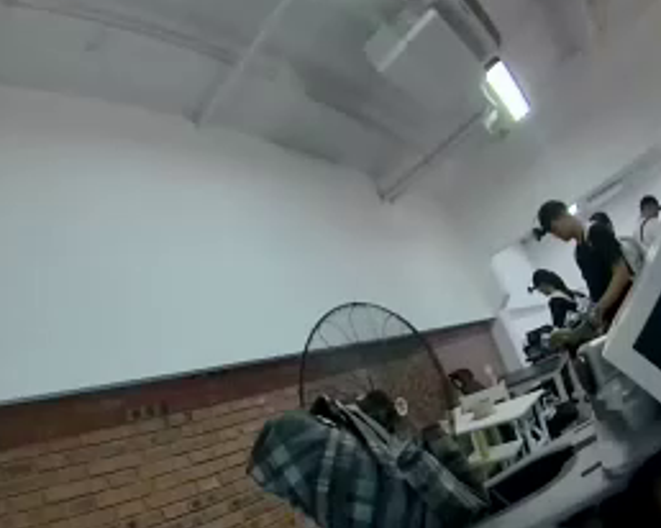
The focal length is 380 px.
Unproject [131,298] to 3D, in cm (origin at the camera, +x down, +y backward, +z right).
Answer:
(12.0, -141.3, -77.6)

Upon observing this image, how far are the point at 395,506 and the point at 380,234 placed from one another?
3647 mm

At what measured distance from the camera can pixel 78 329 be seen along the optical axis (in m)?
1.156

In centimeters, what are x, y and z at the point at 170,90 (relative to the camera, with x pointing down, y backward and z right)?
(-116.0, -233.7, -92.5)

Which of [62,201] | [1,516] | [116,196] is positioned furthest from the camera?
[116,196]

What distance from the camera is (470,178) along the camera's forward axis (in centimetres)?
548.0

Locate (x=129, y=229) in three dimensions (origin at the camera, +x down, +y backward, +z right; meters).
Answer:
(-0.189, -1.611, -0.878)

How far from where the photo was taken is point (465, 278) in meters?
5.175

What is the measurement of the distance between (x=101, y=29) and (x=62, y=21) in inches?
8.45

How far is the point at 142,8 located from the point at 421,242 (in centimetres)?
351.1

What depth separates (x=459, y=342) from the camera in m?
4.325

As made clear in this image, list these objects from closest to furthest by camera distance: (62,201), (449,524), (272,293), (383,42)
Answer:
(449,524) < (62,201) < (272,293) < (383,42)

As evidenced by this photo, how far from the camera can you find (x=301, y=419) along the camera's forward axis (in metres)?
0.202

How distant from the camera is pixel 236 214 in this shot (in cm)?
229.4

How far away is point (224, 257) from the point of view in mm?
1984

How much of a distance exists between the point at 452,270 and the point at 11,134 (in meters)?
4.572

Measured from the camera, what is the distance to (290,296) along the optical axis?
7.329 ft

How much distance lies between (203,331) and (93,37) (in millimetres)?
1707

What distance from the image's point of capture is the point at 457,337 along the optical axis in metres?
4.316

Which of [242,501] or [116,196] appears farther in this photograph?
[116,196]

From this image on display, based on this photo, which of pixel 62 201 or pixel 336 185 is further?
pixel 336 185

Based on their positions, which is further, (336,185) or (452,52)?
(336,185)

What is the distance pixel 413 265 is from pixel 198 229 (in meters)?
2.507
